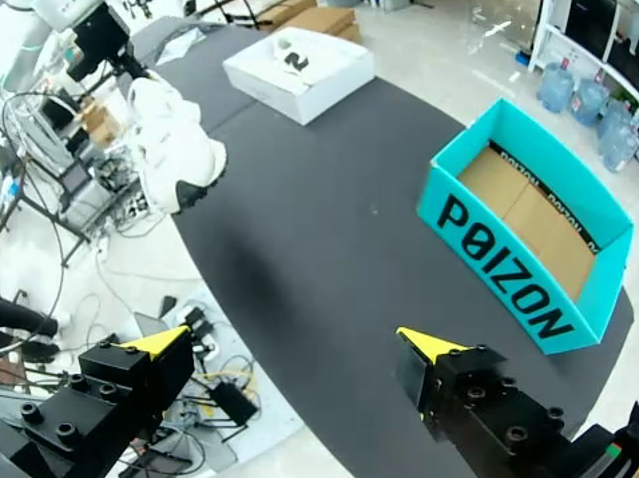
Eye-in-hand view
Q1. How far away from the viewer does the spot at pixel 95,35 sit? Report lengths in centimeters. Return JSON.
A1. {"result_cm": 21.2}

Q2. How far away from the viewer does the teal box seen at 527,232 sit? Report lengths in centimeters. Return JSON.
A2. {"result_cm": 47.7}

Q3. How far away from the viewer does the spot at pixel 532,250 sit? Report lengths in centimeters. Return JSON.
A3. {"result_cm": 46.1}

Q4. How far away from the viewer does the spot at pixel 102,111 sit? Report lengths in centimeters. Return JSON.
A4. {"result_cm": 201.9}

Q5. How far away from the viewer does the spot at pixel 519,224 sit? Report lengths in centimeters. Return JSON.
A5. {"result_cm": 48.7}

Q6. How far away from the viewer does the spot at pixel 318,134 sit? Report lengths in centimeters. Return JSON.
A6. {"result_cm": 66.6}

